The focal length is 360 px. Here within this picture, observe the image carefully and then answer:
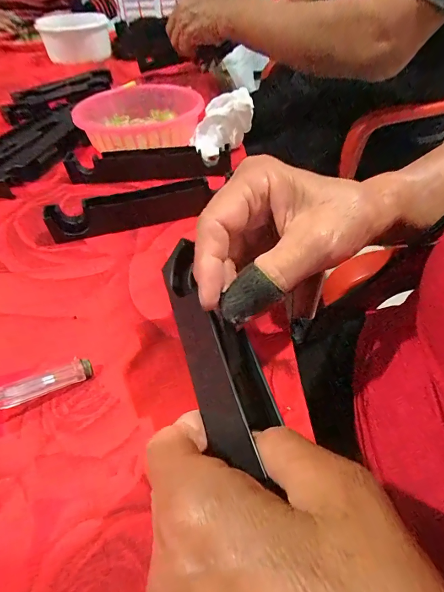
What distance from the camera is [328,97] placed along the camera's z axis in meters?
0.58

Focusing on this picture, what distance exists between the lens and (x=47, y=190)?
43.5 cm

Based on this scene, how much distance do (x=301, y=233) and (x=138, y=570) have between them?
7.19 inches

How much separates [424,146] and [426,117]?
65 millimetres

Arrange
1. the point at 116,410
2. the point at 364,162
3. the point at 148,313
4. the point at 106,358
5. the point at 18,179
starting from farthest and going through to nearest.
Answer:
the point at 364,162, the point at 18,179, the point at 148,313, the point at 106,358, the point at 116,410

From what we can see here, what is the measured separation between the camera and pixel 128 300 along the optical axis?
0.29 m

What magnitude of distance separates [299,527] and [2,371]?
236mm

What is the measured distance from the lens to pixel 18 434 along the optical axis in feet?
0.71

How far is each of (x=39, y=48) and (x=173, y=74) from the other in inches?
16.31

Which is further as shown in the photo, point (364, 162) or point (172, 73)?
point (172, 73)

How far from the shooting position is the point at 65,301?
0.29 metres

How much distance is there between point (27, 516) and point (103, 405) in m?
0.07

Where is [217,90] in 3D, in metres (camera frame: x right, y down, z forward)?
(-0.010, -0.485, 0.868)

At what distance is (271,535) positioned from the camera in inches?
3.55

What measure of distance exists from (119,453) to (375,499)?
0.15m

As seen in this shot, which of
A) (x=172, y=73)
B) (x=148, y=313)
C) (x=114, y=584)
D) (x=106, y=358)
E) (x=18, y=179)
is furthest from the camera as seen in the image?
(x=172, y=73)

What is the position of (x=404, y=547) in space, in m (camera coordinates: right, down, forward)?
(0.046, 0.064, 0.086)

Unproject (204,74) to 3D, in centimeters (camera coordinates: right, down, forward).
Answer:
(-3.7, -47.2, 78.5)

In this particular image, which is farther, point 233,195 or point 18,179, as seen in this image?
point 18,179

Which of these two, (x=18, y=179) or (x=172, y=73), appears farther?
(x=172, y=73)

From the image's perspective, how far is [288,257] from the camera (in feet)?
0.59

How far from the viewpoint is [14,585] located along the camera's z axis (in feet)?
0.52

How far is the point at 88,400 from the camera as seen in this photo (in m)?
0.22
